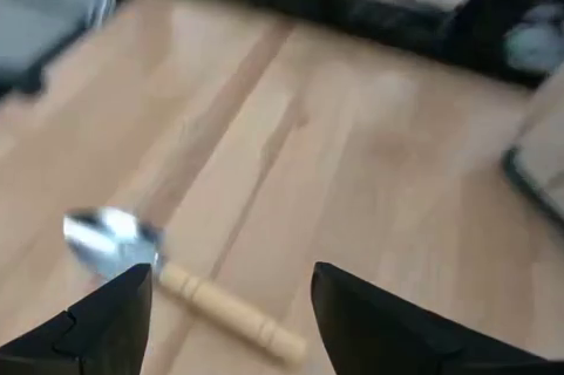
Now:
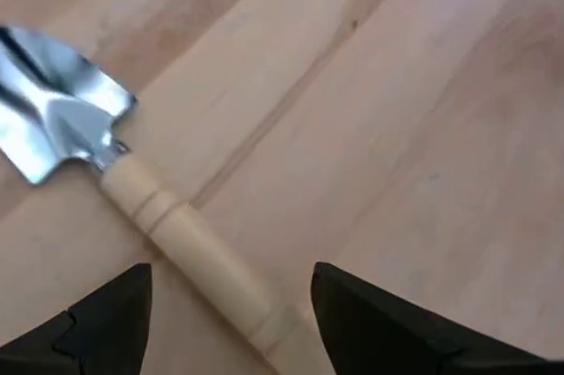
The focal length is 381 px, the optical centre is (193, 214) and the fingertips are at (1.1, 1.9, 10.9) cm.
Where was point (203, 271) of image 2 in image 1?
[224, 312]
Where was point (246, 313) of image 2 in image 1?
[252, 326]
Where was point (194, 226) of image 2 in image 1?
[213, 290]
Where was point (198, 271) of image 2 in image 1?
[221, 313]
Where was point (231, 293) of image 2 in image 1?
[241, 318]
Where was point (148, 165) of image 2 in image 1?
[180, 264]
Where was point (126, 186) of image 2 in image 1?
[171, 278]
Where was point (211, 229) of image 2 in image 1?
[222, 289]
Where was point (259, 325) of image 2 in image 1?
[260, 329]
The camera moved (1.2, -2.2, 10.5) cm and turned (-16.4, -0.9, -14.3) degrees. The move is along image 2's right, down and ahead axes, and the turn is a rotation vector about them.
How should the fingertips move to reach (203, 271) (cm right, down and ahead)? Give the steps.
In image 1: (224, 312)
Lens distortion: small
Without the rotation = (224, 312) rotated by (16.4, 0.9, 14.3) degrees = (218, 207)
Disparity in y = 207 - 271 = -64 px
Pixels from centre = 207 - 214 = -7 px
Depth = (focal length * move down - pixels from centre * move ahead) / disparity = (381 * (-2.2) - (-7) * 10.5) / (-64) = (-838.2 - (-73.5)) / (-64) = -764.7 / (-64) = 11.9 cm
Right of the camera = (x - centre x) * depth / focal length = (203 - 193) * 11.9 / 381 = 0.3 cm
Down from the camera = (y - centre y) * depth / focal length = (271 - 214) * 11.9 / 381 = 1.8 cm
From the fingertips = (right, down, depth) - fingertips = (0.3, 1.8, 11.9) - (1.1, 1.9, 10.9) = (-0.8, -0.1, 1.0) cm
Is that point where the fingertips would close? maybe
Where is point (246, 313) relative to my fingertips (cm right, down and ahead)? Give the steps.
In image 1: (252, 326)
Lens distortion: small
Without the rotation = (252, 326) rotated by (16.4, 0.9, 14.3) degrees = (240, 226)
Disparity in y = 226 - 313 = -87 px
Pixels from centre = 226 - 214 = 12 px
Depth = (focal length * move down - pixels from centre * move ahead) / disparity = (381 * (-2.2) - 12 * 10.5) / (-87) = (-838.2 - 126) / (-87) = -964.2 / (-87) = 11.1 cm
Right of the camera = (x - centre x) * depth / focal length = (246 - 193) * 11.1 / 381 = 1.5 cm
Down from the camera = (y - centre y) * depth / focal length = (313 - 214) * 11.1 / 381 = 2.9 cm
From the fingertips = (right, down, depth) - fingertips = (1.5, 2.9, 11.1) - (1.1, 1.9, 10.9) = (0.4, 1.0, 0.2) cm
Is that point where the fingertips would close? maybe
